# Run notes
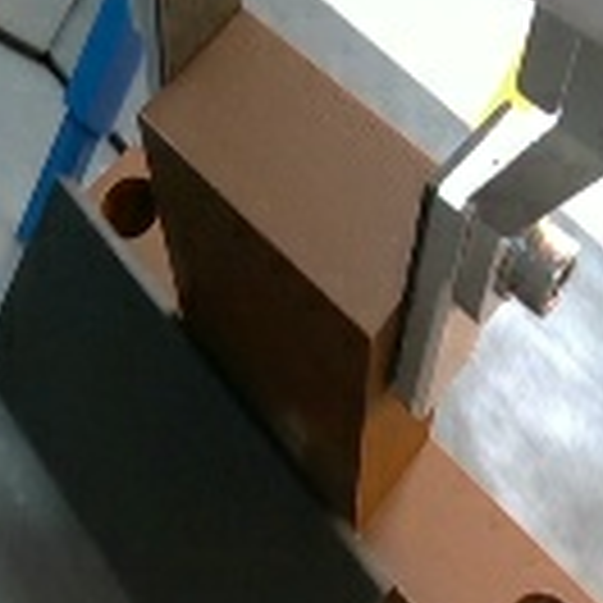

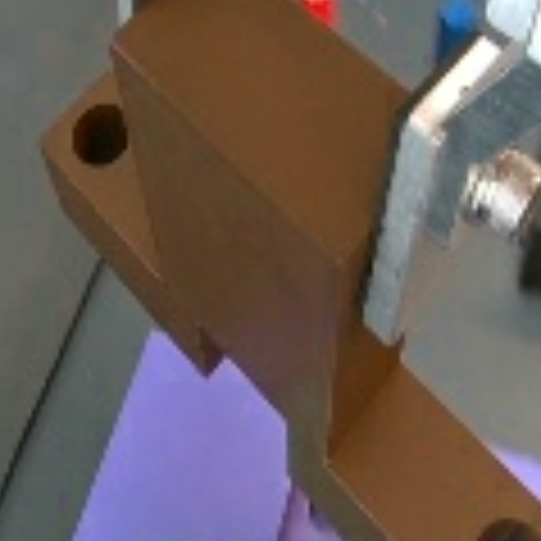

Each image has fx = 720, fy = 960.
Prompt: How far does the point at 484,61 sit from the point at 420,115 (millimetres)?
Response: 13

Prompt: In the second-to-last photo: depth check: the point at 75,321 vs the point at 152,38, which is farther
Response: point at 75,321

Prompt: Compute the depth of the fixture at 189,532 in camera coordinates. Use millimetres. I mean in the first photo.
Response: 167

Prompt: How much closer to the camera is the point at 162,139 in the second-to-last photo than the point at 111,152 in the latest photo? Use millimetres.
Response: 127

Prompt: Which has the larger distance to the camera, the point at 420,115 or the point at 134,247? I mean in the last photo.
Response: point at 134,247

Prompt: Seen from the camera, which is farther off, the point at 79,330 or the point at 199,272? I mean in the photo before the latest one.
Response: point at 79,330

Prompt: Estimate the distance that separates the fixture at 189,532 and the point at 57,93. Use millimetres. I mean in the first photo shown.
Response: 379

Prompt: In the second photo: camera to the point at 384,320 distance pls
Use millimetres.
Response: 139

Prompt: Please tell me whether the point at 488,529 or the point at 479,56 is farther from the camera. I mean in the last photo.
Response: point at 488,529

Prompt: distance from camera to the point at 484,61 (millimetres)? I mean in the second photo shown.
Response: 118

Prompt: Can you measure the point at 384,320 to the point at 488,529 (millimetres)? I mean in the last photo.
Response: 77

